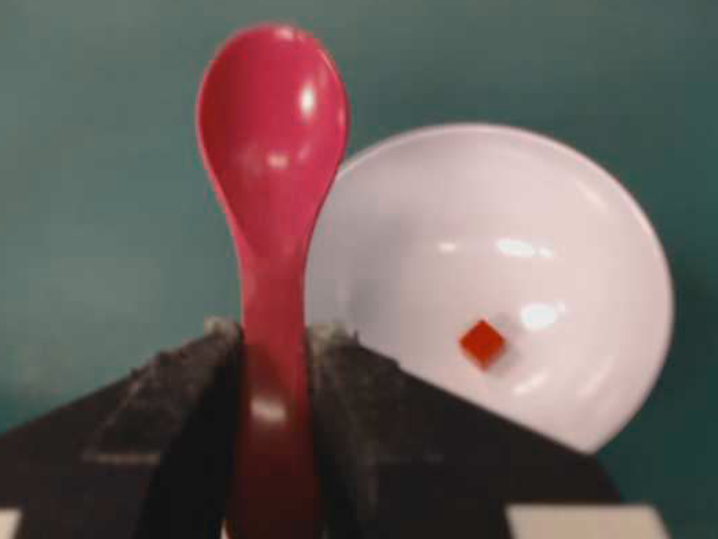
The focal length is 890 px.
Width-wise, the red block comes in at two centimetres.
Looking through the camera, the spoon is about seventeen centimetres away.
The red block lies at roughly thirty-nine centimetres from the camera.
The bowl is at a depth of thirty-five centimetres.
